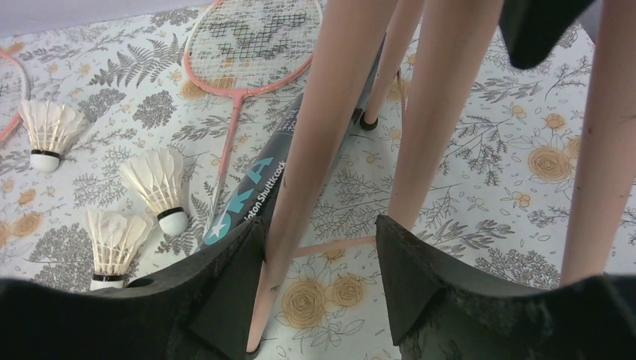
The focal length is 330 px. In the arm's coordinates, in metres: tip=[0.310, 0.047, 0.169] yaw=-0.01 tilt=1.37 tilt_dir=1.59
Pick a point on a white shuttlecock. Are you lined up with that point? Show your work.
White shuttlecock: at (56, 123)
Spot straight below the gripper: (319, 223)
Error right in the image ≈ -0.333 m
Error up in the image ≈ 0.187 m
Image right, in the arm's axes = (cos(yaw), sin(yaw)) = (cos(-0.01), sin(-0.01)) = (1.000, -0.010)
Image up, in the arm's axes = (-sin(yaw), cos(yaw)) = (0.010, 1.000)
Move = error right × image right + error up × image up = -0.333 × (1.000, -0.010) + 0.187 × (0.010, 1.000) = (-0.331, 0.190) m
Target = tip + move = (0.310, 0.047) + (-0.331, 0.190) = (-0.021, 0.237) m
Length of the move = √((-0.331)² + 0.190²) = 0.382 m
Lined up (within 0.02 m)? 0.382 ≥ 0.02, so no
